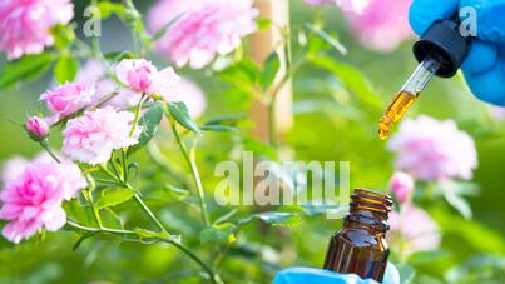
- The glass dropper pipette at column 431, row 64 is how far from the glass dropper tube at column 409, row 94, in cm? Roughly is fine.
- 2 centimetres.
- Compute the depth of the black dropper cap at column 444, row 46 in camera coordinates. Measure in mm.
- 451 millimetres.
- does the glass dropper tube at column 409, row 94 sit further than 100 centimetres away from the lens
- No.
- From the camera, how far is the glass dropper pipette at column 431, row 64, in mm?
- 455 millimetres.
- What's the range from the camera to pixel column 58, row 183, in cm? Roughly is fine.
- 41 centimetres.
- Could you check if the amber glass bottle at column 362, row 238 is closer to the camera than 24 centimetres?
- No.
